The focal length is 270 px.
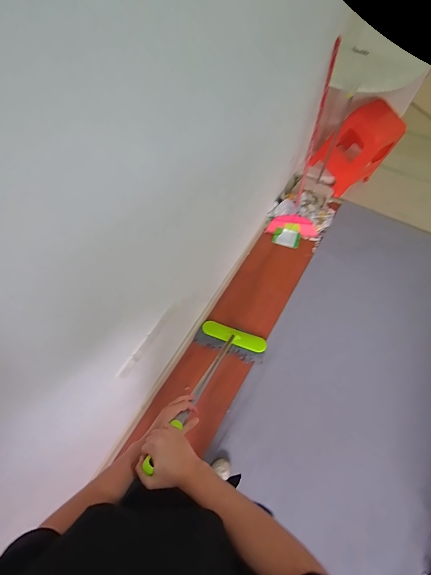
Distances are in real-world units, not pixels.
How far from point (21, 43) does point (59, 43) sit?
6.7 centimetres

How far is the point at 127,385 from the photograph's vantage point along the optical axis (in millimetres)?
1107

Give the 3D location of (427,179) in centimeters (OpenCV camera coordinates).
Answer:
(154.7, -78.9, 200.5)

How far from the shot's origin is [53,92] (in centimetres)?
39.5

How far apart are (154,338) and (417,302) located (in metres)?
1.535

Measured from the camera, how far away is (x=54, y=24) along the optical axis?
1.125 feet

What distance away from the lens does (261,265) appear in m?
1.782

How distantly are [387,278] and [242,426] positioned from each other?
1.262 m

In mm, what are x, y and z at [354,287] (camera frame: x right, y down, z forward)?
(918, 1, 1814)

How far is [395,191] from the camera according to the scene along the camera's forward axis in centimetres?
205.7

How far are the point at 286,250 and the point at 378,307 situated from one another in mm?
674

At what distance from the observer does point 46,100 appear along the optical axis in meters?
0.392

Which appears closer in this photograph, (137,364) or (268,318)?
(137,364)

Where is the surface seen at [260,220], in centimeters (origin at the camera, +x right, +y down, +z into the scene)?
(28.0, -42.3, 172.4)

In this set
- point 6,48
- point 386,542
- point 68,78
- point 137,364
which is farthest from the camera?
point 386,542

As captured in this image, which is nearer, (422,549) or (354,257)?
(422,549)

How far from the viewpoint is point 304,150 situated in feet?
5.821

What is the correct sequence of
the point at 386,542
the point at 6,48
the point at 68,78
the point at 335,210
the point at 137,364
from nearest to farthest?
1. the point at 6,48
2. the point at 68,78
3. the point at 137,364
4. the point at 386,542
5. the point at 335,210

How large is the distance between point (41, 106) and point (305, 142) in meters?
1.695

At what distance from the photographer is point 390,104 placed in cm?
168.7

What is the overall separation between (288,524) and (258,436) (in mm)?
388

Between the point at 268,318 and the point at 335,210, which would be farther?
the point at 335,210

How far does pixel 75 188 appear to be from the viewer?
1.801ft
